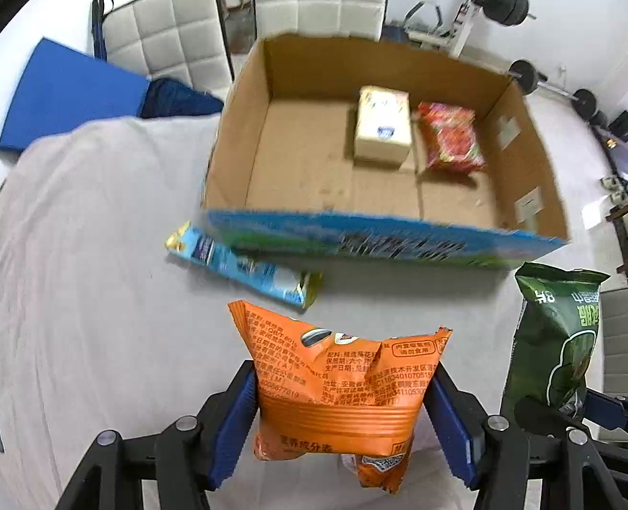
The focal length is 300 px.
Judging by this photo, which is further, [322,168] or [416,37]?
[416,37]

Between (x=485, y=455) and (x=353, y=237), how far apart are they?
0.680 ft

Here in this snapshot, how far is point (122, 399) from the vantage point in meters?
0.249

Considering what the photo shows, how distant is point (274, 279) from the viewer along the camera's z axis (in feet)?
0.949

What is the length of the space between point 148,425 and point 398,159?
1.385 feet

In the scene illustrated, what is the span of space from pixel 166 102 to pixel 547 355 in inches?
37.94

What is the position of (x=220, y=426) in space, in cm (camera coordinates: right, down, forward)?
(-2.7, 4.6, 6.8)

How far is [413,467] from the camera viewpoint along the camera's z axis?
0.234m

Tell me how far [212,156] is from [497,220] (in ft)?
1.085

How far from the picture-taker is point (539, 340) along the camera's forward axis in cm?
10.4

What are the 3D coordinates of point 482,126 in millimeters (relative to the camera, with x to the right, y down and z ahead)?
(251, -207, 370)

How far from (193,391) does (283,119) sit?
34.7cm

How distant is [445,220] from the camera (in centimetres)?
32.2

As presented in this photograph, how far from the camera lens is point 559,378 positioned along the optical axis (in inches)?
3.78

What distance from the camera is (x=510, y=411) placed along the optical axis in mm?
114

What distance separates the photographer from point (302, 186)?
0.333 meters

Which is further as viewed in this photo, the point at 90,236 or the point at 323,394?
the point at 90,236

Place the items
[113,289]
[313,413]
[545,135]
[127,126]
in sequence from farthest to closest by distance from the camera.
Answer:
1. [545,135]
2. [127,126]
3. [113,289]
4. [313,413]

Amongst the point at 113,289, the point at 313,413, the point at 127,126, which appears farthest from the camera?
the point at 127,126

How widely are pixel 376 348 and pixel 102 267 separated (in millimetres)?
354

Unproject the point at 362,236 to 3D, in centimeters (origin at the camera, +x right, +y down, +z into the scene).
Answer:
(4.1, -1.6, 24.5)

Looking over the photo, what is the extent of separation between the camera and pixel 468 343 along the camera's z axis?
0.918ft

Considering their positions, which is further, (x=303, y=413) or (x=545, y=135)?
(x=545, y=135)
